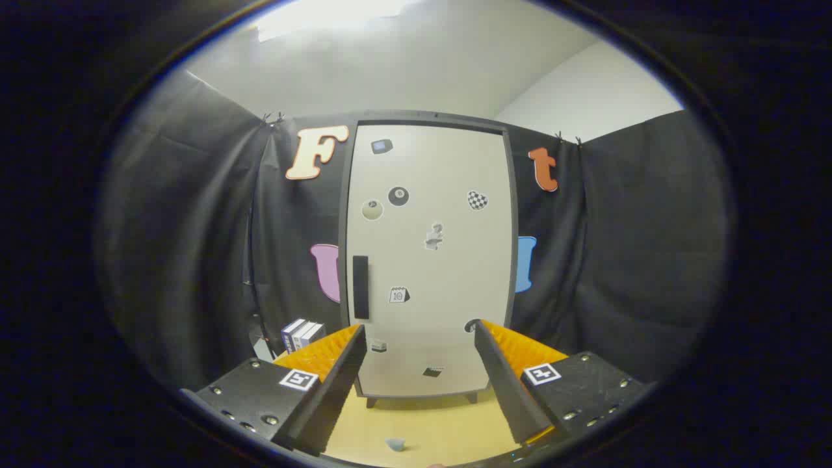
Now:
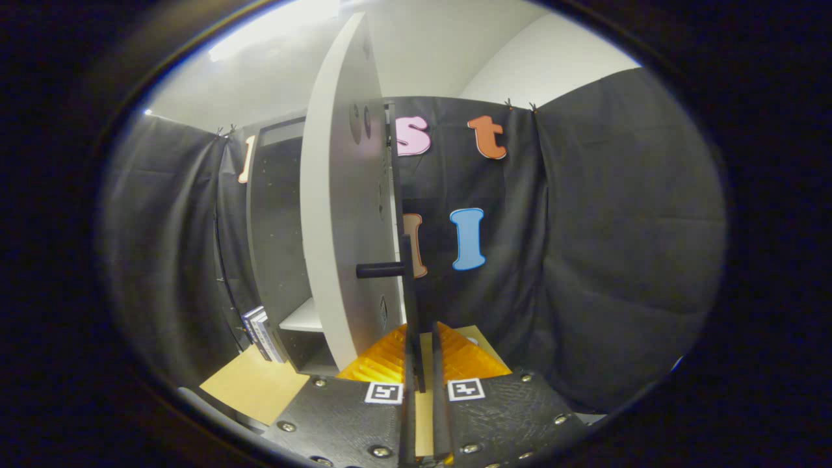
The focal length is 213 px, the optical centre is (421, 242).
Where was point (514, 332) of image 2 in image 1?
hidden
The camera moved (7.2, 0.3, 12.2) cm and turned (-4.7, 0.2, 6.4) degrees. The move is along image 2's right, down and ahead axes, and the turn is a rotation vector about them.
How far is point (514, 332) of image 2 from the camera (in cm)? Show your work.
Same point in image 1: hidden, so can't triangulate
Estimated depth: about 41.1 cm
